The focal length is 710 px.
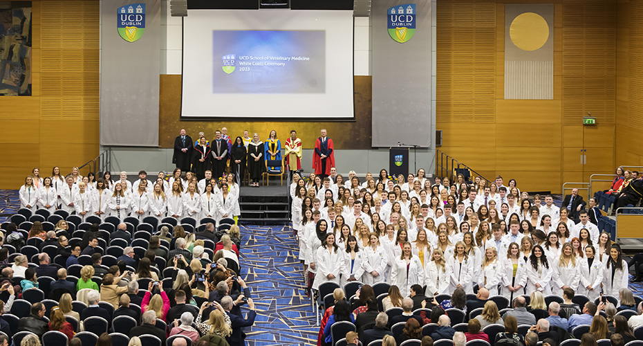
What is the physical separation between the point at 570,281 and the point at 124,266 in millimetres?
6595

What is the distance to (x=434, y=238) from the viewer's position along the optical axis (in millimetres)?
11906

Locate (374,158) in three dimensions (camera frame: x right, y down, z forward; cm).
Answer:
(152, -41, 2045)

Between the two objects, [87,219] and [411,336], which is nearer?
[411,336]

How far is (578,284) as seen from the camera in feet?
35.7

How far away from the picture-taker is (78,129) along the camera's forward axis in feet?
70.1

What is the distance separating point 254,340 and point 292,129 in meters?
11.2

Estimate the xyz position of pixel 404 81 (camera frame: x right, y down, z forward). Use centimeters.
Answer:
(237, -261, 2019)

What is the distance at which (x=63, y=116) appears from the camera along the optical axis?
70.1ft

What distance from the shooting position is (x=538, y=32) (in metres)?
21.4

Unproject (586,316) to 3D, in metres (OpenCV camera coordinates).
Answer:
(3.19, 1.73, 8.53)

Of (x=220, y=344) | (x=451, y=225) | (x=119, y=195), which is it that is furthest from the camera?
(x=119, y=195)

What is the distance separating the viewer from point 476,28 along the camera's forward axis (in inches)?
842

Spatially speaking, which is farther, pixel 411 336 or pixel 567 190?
pixel 567 190

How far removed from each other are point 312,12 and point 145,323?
14056 mm

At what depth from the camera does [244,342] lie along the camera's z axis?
9477 mm

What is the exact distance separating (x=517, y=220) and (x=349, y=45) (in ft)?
32.6

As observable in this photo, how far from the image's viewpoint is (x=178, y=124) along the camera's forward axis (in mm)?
20312

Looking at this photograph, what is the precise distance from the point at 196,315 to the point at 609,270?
21.2 ft

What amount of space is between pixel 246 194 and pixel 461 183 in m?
5.17

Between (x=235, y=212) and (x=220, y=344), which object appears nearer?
(x=220, y=344)

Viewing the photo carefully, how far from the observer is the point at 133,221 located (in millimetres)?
13664

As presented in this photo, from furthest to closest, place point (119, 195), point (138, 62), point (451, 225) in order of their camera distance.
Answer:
point (138, 62) → point (119, 195) → point (451, 225)
